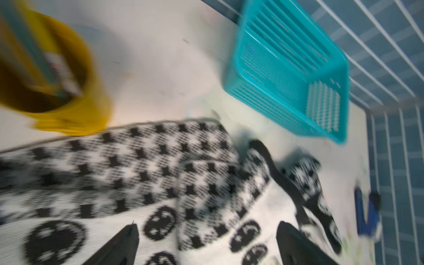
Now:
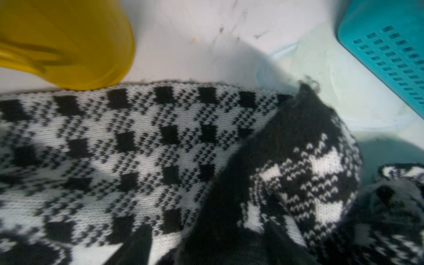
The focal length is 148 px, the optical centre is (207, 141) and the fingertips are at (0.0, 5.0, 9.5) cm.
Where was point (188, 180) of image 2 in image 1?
[154, 177]
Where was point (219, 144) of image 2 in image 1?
[170, 154]
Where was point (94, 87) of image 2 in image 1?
[90, 133]
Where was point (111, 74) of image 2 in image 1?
[100, 124]
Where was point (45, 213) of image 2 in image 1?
[78, 201]
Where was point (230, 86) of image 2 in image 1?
[172, 122]
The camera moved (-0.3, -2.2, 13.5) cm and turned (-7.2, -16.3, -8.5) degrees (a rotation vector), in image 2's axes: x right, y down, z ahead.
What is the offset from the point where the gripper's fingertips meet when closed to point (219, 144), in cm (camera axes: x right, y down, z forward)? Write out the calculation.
Match in image 1: (170, 154)
Lens distortion: small, but non-square pixels can throw off triangulation
Depth by eye ≈ 15.8 cm
Right of the camera = (x - centre x) * depth / focal length = (219 - 207) * 15.8 / 148 = 1.3 cm
Down from the camera = (y - centre y) * depth / focal length = (144 - 141) * 15.8 / 148 = 0.3 cm
From the fingertips = (right, down, depth) - fingertips = (1.3, 0.3, 15.8) - (0.0, 5.0, 9.5) = (1.3, -4.7, 6.3) cm
Would the fingertips close on that exact spot? no
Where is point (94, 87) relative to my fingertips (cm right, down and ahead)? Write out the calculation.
Match in image 1: (90, 133)
Lens distortion: small
Without the rotation = (90, 133) rotated by (7.2, 16.3, 8.5) degrees = (149, 105)
Parallax in x = 149 - 94 = 55 px
Pixels from centre = 149 - 207 = -58 px
Depth = (focal length * move right - pixels from centre * move ahead) / parallax = (148 * (-0.3) - (-58) * 13.5) / 55 = (-44.4 - (-783)) / 55 = 738.6 / 55 = 13.4 cm
Right of the camera ≈ -10.2 cm
Down from the camera ≈ -4.5 cm
From the fingertips = (right, down, depth) - fingertips = (-10.2, -4.5, 13.4) - (0.0, 5.0, 9.5) = (-10.2, -9.5, 3.9) cm
Would the fingertips close on that exact spot? no
